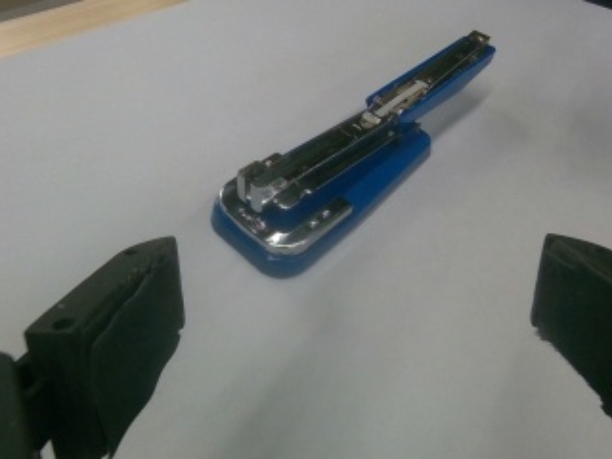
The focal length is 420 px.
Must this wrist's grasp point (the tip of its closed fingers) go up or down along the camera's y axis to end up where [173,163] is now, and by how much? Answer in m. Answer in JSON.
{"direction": "up", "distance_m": 0.045}

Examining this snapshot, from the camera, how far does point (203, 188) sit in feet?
0.734

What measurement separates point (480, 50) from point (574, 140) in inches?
3.44

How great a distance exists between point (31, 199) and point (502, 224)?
0.244 meters

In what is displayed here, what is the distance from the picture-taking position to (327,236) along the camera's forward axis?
0.196 meters

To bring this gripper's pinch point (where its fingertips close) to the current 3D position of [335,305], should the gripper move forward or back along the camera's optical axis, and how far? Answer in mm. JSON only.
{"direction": "forward", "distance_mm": 70}

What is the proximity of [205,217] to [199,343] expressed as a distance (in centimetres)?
6.8

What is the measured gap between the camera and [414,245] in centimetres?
20.7

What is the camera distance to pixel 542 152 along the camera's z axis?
26.2 cm

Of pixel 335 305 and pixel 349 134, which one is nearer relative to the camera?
pixel 335 305

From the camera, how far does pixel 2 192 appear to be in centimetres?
21.4

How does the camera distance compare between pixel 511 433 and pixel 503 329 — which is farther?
pixel 503 329

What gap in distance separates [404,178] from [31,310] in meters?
0.192

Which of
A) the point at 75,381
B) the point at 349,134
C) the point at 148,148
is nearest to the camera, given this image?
the point at 75,381

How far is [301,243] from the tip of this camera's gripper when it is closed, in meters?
0.074

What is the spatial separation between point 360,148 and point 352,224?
41 millimetres

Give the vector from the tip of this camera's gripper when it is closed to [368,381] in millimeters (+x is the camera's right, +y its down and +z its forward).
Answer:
(12, 52, 49)

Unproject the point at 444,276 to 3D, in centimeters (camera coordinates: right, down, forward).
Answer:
(6.6, 2.2, 19.6)

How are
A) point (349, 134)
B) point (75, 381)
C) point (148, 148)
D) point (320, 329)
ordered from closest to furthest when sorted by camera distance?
point (75, 381) < point (320, 329) < point (349, 134) < point (148, 148)

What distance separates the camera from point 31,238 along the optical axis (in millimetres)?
197

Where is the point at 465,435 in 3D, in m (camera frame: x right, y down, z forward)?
(0.059, 0.076, 0.151)

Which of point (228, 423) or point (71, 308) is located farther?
point (228, 423)

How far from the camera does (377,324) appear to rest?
17.8cm

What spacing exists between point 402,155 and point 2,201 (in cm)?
21.0

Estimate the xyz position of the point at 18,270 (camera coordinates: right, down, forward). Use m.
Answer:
(-0.127, 0.018, 0.185)

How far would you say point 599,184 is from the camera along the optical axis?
24.6 cm

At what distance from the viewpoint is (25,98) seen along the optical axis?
0.264 m
